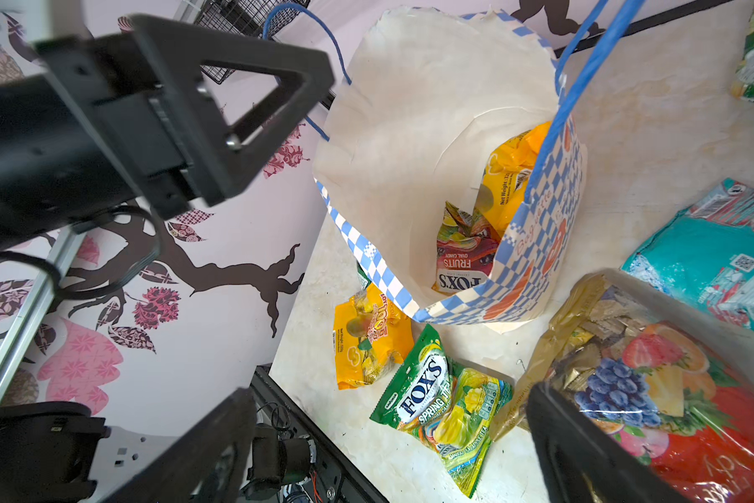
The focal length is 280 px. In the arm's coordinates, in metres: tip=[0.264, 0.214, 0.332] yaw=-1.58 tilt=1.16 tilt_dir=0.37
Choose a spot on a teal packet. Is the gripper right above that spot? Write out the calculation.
Teal packet: pixel (724, 259)
Where the gripper would land: (586, 424)
Error right in the image ≈ 0.152 m
Error up in the image ≈ 0.115 m
Image right, in the arm's axes = (cos(yaw), sin(yaw)) = (cos(-1.58), sin(-1.58)) = (-0.009, -1.000)
Image up, in the arm's axes = (-sin(yaw), cos(yaw)) = (1.000, -0.009)
Move = error right × image right + error up × image up = 0.152 × (-0.009, -1.000) + 0.115 × (1.000, -0.009) = (0.114, -0.153) m
Target = tip + move = (0.264, 0.214) + (0.114, -0.153) = (0.378, 0.061) m
Length of the move = √(0.114² + (-0.153)²) = 0.191 m
Lined up (within 0.02 m)? 0.191 ≥ 0.02, so no
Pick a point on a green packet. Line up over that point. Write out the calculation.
Green packet: pixel (442, 400)
Where the gripper would land: (586, 424)
Error right in the image ≈ -0.155 m
Error up in the image ≈ 0.026 m
Image right, in the arm's axes = (cos(yaw), sin(yaw)) = (cos(-1.58), sin(-1.58)) = (-0.009, -1.000)
Image up, in the arm's axes = (-sin(yaw), cos(yaw)) = (1.000, -0.009)
Move = error right × image right + error up × image up = -0.155 × (-0.009, -1.000) + 0.026 × (1.000, -0.009) = (0.027, 0.155) m
Target = tip + move = (0.264, 0.214) + (0.027, 0.155) = (0.291, 0.369) m
Length of the move = √(0.027² + 0.155²) = 0.157 m
Lined up before the move (within 0.02 m)? 0.157 ≥ 0.02, so no
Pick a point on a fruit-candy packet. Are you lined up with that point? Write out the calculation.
Fruit-candy packet: pixel (373, 338)
Where the gripper would land: (586, 424)
Error right in the image ≈ -0.249 m
Error up in the image ≈ 0.110 m
Image right, in the arm's axes = (cos(yaw), sin(yaw)) = (cos(-1.58), sin(-1.58)) = (-0.009, -1.000)
Image up, in the arm's axes = (-sin(yaw), cos(yaw)) = (1.000, -0.009)
Move = error right × image right + error up × image up = -0.249 × (-0.009, -1.000) + 0.110 × (1.000, -0.009) = (0.112, 0.248) m
Target = tip + move = (0.264, 0.214) + (0.112, 0.248) = (0.376, 0.462) m
Length of the move = √(0.112² + 0.248²) = 0.272 m
Lined up (within 0.02 m)? 0.272 ≥ 0.02, so no
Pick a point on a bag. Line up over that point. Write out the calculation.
Bag: pixel (453, 82)
Where the gripper would land: (586, 424)
Error right in the image ≈ -0.012 m
Error up in the image ≈ 0.377 m
Image right, in the arm's axes = (cos(yaw), sin(yaw)) = (cos(-1.58), sin(-1.58)) = (-0.009, -1.000)
Image up, in the arm's axes = (-sin(yaw), cos(yaw)) = (1.000, -0.009)
Move = error right × image right + error up × image up = -0.012 × (-0.009, -1.000) + 0.377 × (1.000, -0.009) = (0.377, 0.009) m
Target = tip + move = (0.264, 0.214) + (0.377, 0.009) = (0.641, 0.223) m
Length of the move = √(0.377² + 0.009²) = 0.377 m
Lined up before the move (within 0.02 m)? 0.377 ≥ 0.02, so no
